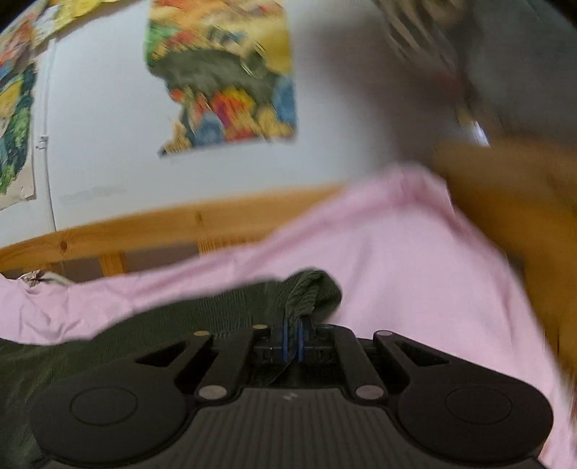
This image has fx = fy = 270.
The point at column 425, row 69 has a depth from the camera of 267 millimeters.
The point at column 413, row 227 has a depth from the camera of 294 millimeters.
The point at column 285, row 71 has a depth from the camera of 387 millimeters.
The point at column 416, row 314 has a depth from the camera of 209 millimeters.
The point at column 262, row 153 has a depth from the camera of 435 millimeters.
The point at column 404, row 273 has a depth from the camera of 247 millimeters.
